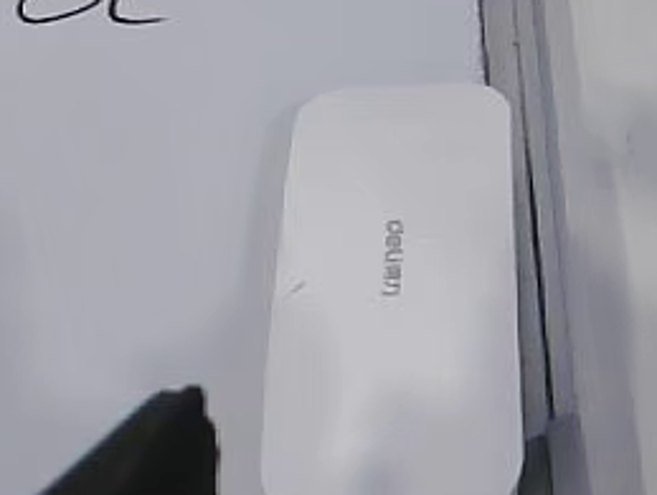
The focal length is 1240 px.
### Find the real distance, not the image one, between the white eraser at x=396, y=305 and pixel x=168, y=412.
0.205 m

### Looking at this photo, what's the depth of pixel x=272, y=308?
0.324 m

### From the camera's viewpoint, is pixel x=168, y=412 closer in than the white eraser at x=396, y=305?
Yes

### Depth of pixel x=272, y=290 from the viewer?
0.354 m

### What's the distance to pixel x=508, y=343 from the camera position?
0.303 m

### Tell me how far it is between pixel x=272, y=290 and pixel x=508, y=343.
0.079 m

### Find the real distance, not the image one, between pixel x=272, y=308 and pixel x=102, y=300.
0.061 m

